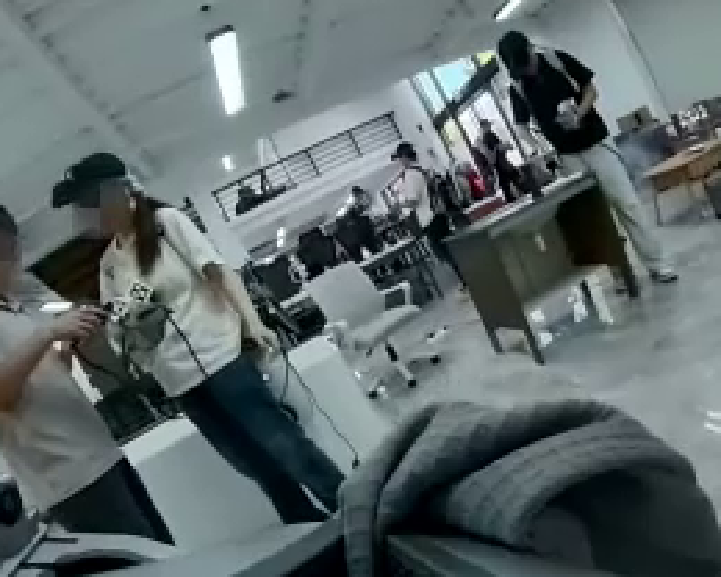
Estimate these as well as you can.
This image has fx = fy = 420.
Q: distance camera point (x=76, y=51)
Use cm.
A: 219.6
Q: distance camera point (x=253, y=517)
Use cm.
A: 174.7
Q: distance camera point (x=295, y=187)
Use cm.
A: 436.1
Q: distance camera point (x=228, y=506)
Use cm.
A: 172.1
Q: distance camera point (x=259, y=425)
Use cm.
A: 122.1
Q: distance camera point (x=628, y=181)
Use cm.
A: 209.4
